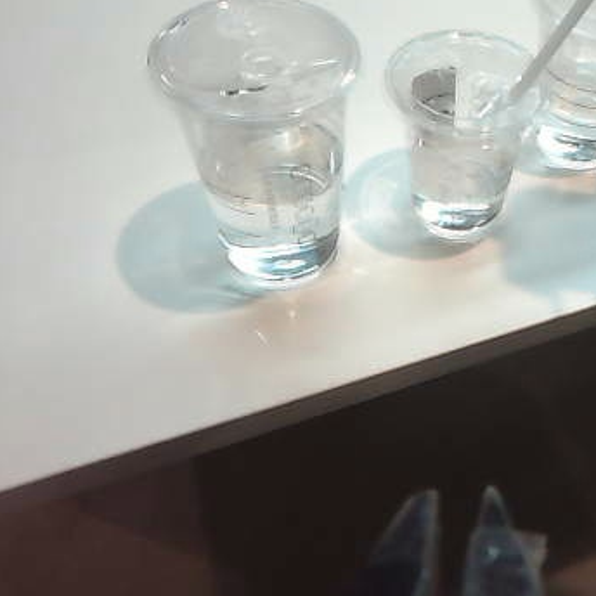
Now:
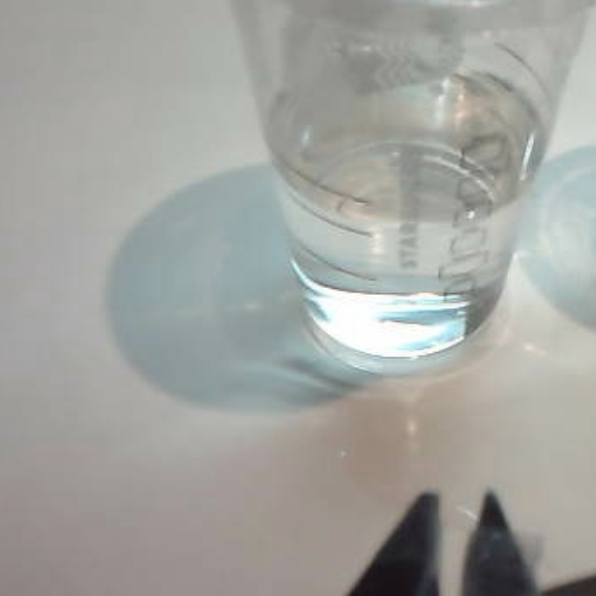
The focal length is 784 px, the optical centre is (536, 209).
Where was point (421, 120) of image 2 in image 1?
[268, 161]
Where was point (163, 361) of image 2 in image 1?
[154, 292]
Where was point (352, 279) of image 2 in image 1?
[249, 238]
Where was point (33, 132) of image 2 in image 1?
[54, 176]
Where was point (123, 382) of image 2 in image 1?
[135, 304]
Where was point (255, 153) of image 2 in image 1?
[193, 176]
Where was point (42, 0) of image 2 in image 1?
[38, 91]
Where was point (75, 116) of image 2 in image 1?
[77, 164]
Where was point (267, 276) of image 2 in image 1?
[205, 244]
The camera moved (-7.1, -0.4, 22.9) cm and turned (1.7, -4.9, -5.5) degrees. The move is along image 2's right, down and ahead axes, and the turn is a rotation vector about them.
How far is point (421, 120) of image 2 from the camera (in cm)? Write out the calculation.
Same point in image 1: (268, 161)
Lens distortion: small
Corrected for the turn = (268, 161) rotated by (-1.7, 4.9, 5.5) degrees = (346, 164)
Disparity in x = 346 - 421 = -75 px
Pixels from centre = 346 - 536 = -190 px
Depth = (focal length × move right - pixels from centre × move ahead) / disparity = (784 × (-7.1) - (-190) × 22.9) / (-75) = (-5566.4 - (-4351)) / (-75) = -1215.4 / (-75) = 16.2 cm
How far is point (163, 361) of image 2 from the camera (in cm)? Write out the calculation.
Same point in image 1: (154, 292)
Lens distortion: small
Corrected for the turn = (154, 292) rotated by (-1.7, 4.9, 5.5) degrees = (226, 279)
Disparity in y = 279 - 361 = -82 px
Pixels from centre = 279 - 209 = 70 px
Depth = (focal length × move down - pixels from centre × move ahead) / disparity = (784 × (-0.4) - 70 × 22.9) / (-82) = (-313.6 - 1603) / (-82) = -1916.6 / (-82) = 23.4 cm
